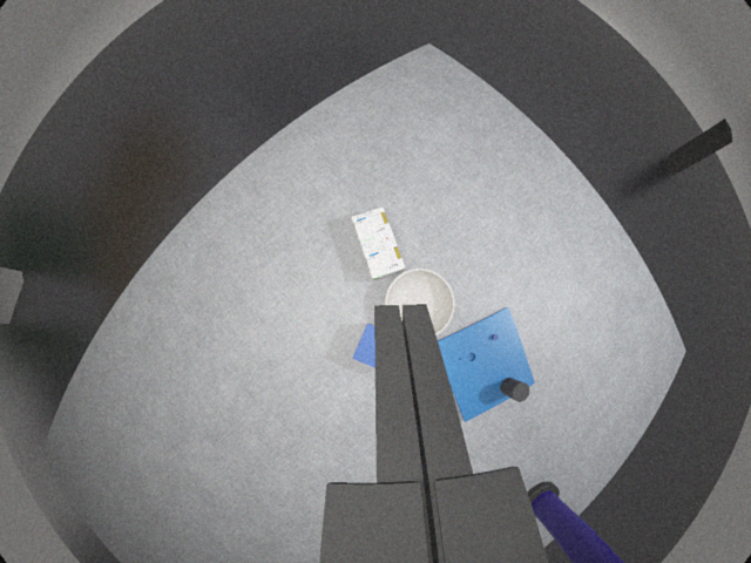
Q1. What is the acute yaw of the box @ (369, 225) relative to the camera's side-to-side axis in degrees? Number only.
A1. 71

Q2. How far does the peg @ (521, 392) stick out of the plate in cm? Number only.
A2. 5.0

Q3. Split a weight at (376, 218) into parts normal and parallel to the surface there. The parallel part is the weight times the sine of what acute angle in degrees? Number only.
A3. 0

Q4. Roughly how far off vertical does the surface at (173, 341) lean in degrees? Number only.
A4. 90

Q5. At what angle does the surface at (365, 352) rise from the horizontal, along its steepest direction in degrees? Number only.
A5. 0

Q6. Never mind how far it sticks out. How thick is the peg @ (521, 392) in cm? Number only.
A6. 3.3

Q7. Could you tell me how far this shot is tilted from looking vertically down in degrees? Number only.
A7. 7

